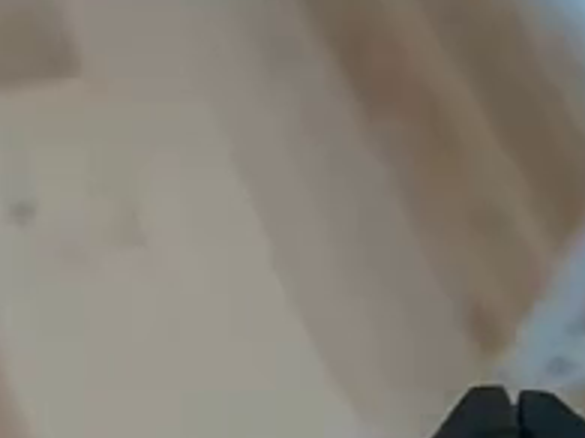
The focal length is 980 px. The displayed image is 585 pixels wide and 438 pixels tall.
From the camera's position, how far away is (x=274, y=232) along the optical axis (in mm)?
324

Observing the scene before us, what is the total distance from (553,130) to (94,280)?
0.175 meters

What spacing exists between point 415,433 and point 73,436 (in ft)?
0.323

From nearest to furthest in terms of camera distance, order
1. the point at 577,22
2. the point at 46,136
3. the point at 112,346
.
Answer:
1. the point at 577,22
2. the point at 112,346
3. the point at 46,136

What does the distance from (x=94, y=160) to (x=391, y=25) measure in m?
0.127

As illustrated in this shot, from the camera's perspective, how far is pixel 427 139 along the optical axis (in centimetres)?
35.2

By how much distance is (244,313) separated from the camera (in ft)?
1.006

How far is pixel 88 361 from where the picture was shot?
29.4cm

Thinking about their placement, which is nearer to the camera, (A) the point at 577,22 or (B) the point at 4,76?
(A) the point at 577,22

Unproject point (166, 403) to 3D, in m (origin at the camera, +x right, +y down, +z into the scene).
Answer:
(-0.036, 0.054, 0.289)

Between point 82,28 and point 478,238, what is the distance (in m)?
0.160

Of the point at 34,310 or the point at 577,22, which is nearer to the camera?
the point at 577,22

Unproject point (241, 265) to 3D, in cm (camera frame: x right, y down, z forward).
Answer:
(-1.5, 1.5, 31.6)

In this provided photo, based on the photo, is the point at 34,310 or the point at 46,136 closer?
the point at 34,310

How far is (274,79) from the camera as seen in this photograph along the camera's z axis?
35.9 cm

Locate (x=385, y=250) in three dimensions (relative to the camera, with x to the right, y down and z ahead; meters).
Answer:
(0.032, 0.011, 0.324)

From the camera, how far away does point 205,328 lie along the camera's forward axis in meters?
0.303

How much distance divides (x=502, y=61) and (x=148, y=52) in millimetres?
133

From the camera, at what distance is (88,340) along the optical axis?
0.977ft

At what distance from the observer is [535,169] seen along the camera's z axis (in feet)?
1.145

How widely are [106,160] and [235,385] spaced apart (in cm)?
9.1

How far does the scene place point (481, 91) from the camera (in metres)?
0.367

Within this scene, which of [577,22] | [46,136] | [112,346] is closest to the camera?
[577,22]
